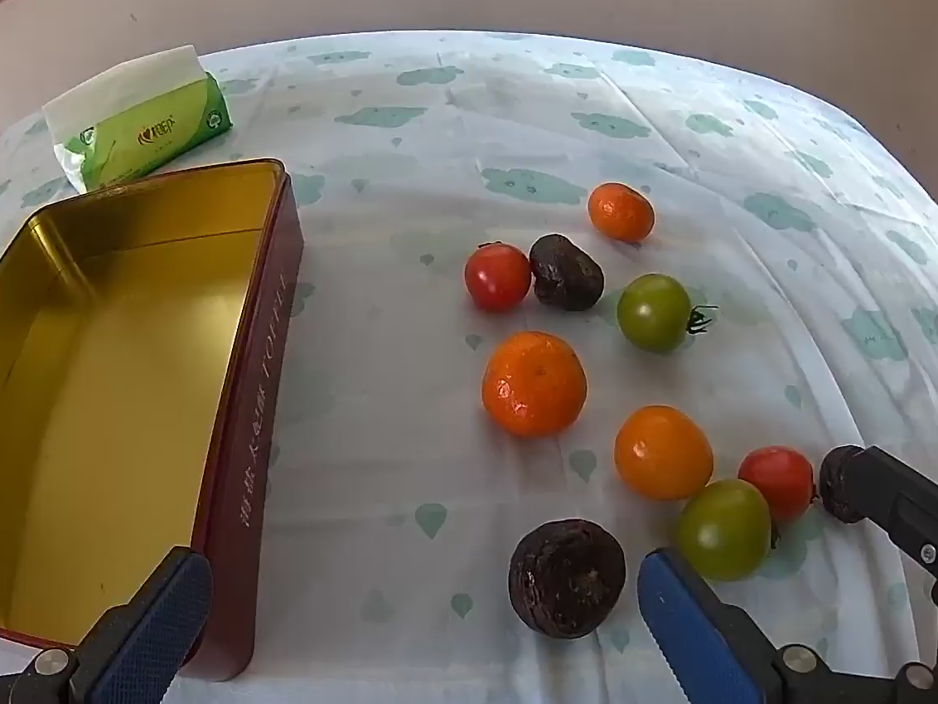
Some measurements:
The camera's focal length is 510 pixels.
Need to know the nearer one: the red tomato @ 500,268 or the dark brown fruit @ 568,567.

the dark brown fruit

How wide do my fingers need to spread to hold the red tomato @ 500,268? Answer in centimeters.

3.0 cm

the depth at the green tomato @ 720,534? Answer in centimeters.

14.8 cm

